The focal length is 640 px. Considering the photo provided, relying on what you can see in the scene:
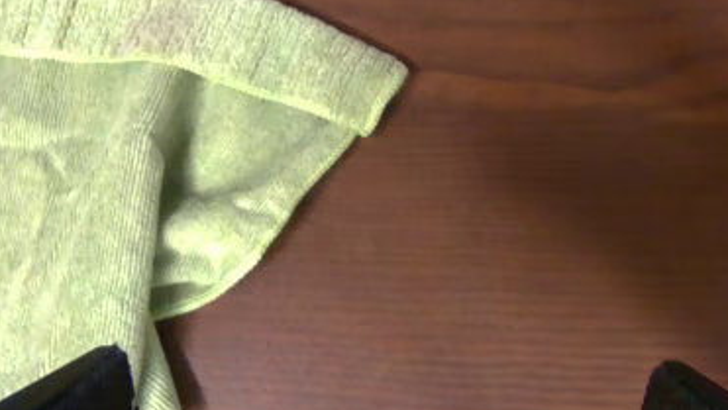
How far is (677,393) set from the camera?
0.09 metres

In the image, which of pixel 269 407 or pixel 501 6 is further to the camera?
pixel 501 6

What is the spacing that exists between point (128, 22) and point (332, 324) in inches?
7.01

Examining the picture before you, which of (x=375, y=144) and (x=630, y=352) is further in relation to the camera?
(x=375, y=144)

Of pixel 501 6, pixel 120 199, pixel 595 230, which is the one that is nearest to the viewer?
pixel 120 199

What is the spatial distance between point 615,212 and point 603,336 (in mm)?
57

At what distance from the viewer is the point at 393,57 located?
0.30 meters

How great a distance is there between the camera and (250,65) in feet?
0.98

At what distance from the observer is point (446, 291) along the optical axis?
0.29 metres

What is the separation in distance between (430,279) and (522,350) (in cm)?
5.1

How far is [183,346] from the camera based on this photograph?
28.8 centimetres

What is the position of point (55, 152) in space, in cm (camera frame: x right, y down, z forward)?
(-14.7, -2.6, 30.8)

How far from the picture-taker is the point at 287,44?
29.9 centimetres

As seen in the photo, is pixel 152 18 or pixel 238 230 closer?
pixel 238 230

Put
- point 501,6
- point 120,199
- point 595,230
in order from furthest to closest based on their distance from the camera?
point 501,6 > point 595,230 > point 120,199

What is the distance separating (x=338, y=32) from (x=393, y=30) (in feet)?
0.11

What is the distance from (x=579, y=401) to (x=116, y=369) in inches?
9.07

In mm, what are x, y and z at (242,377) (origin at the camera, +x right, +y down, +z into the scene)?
(-53, 75, 284)

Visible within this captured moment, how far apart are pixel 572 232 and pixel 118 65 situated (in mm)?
233

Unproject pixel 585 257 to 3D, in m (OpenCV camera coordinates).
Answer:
(0.102, 0.024, 0.289)

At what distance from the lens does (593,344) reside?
27.9 centimetres

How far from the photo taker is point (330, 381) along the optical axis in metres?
0.28

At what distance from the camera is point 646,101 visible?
12.07 inches
